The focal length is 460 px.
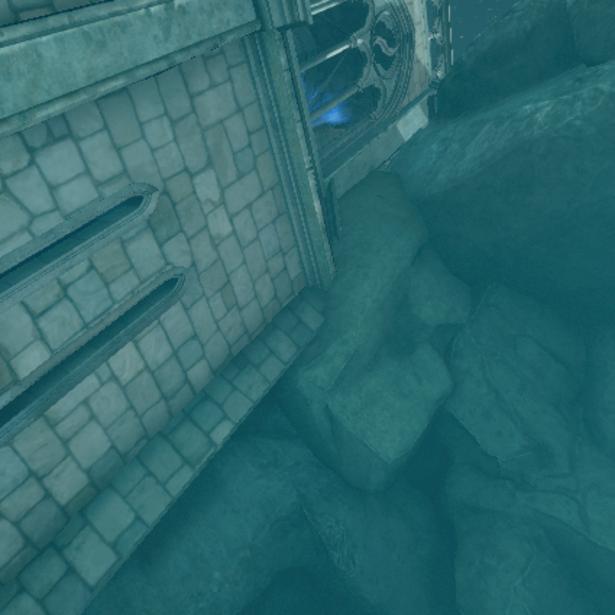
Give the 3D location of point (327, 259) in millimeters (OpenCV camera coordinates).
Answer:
(263, -718, 6674)

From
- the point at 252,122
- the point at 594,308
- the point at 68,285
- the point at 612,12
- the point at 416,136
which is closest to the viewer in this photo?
the point at 68,285

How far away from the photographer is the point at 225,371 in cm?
562

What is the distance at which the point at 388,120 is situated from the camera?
932 cm

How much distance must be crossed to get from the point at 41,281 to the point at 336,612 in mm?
6667

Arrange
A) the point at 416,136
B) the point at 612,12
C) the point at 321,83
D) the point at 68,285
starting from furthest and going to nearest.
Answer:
the point at 321,83
the point at 416,136
the point at 612,12
the point at 68,285

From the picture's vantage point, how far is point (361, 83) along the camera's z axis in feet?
28.2

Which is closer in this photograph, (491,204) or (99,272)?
(99,272)

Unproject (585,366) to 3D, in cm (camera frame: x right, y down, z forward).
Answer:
(386, 76, 719)

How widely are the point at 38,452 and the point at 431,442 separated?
5.26 meters

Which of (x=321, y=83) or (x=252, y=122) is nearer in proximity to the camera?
(x=252, y=122)

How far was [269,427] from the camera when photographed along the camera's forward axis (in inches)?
254

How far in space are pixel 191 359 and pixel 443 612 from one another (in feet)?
18.3

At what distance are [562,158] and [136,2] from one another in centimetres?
496

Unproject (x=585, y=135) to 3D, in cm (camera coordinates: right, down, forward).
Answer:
(308, -196, 536)

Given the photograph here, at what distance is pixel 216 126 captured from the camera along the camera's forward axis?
4.71 metres

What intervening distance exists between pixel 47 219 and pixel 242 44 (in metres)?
2.87

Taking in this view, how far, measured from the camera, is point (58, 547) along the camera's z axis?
4233mm

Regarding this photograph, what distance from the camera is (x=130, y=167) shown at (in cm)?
398

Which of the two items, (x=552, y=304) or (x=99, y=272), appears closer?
(x=99, y=272)

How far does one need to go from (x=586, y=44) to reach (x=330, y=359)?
5.08 metres

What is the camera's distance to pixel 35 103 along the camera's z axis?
2.72 meters

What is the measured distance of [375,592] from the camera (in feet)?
22.2
